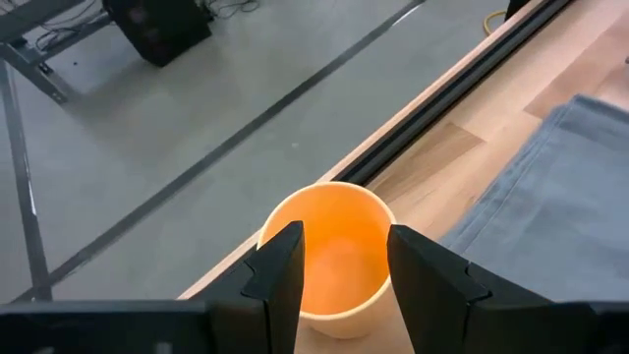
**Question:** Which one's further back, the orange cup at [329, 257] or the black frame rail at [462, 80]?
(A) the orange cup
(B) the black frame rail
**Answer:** B

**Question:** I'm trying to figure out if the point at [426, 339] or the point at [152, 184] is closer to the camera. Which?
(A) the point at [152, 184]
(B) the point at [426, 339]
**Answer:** B

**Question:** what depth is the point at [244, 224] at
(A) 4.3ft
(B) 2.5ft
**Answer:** A

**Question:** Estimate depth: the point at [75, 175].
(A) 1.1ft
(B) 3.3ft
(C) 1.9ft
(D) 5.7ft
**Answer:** D

